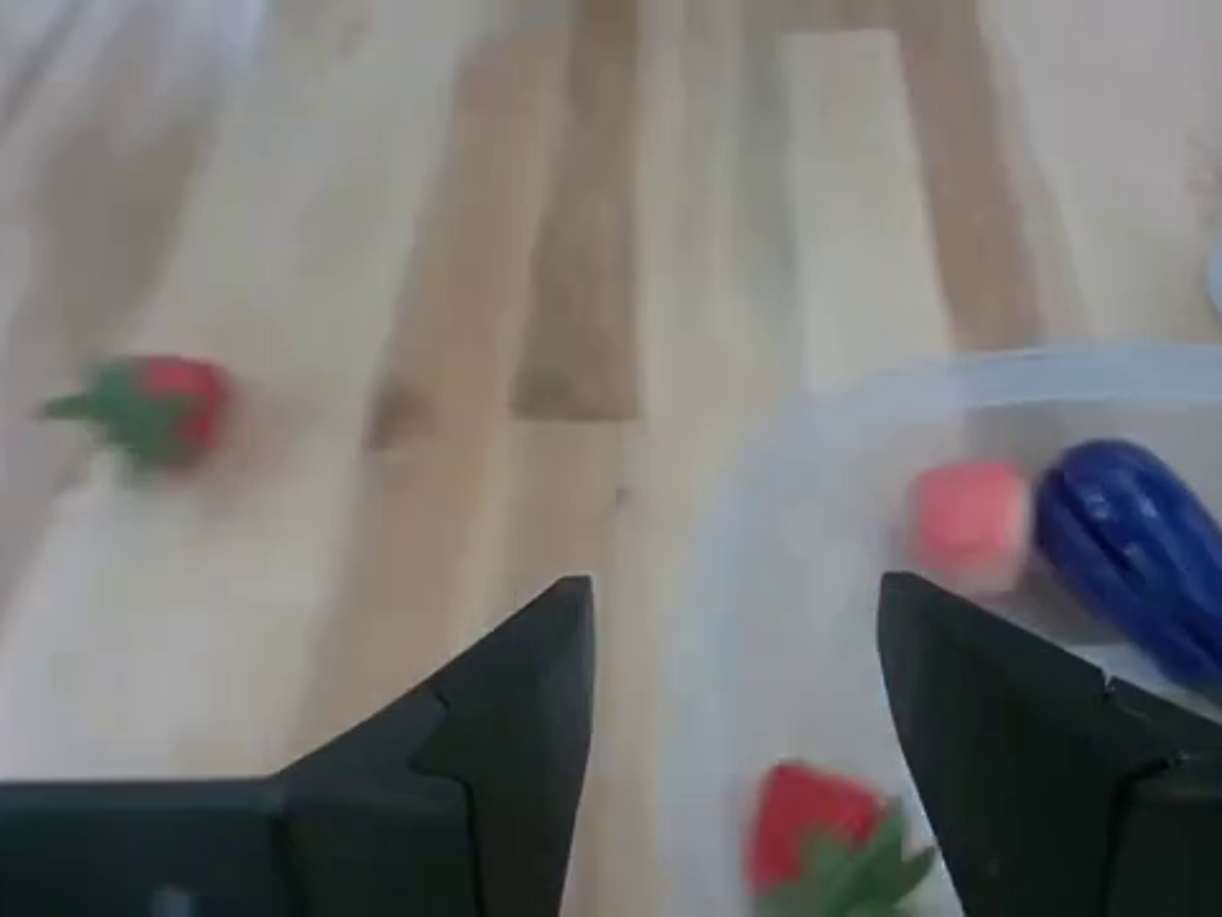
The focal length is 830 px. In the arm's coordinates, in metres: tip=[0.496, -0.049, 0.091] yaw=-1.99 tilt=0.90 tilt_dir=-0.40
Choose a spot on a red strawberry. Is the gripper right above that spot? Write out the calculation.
Red strawberry: at (823, 829)
Where the gripper would land: (717, 761)
Offset right in the picture ~ 0.017 m
Offset up in the picture ~ -0.020 m
Picture right, in the arm's axes = (cos(yaw), sin(yaw)) = (cos(-1.99), sin(-1.99)) = (-0.407, -0.913)
Picture up, in the arm's axes = (-sin(yaw), cos(yaw)) = (0.913, -0.407)
Move = offset right * picture right + offset up * picture up = 0.017 * (-0.407, -0.913) + (-0.020) * (0.913, -0.407) = (-0.025, -0.007) m
Target = tip + move = (0.496, -0.049) + (-0.025, -0.007) = (0.471, -0.056) m
Distance to move = sqrt((-0.025)**2 + (-0.007)**2) = 0.026 m
Lined up (within 0.02 m)? 0.026 >= 0.02, so no
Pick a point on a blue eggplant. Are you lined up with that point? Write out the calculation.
Blue eggplant: at (1172, 579)
Where the gripper would land: (717, 761)
Offset right in the picture ~ 0.096 m
Offset up in the picture ~ 0.028 m
Picture right, in the arm's axes = (cos(yaw), sin(yaw)) = (cos(-1.99), sin(-1.99)) = (-0.407, -0.913)
Picture up, in the arm's axes = (-sin(yaw), cos(yaw)) = (0.913, -0.407)
Move = offset right * picture right + offset up * picture up = 0.096 * (-0.407, -0.913) + 0.028 * (0.913, -0.407) = (-0.014, -0.099) m
Target = tip + move = (0.496, -0.049) + (-0.014, -0.099) = (0.482, -0.148) m
Distance to move = sqrt((-0.014)**2 + (-0.099)**2) = 0.100 m
Lined up (within 0.02 m)? 0.100 >= 0.02, so no
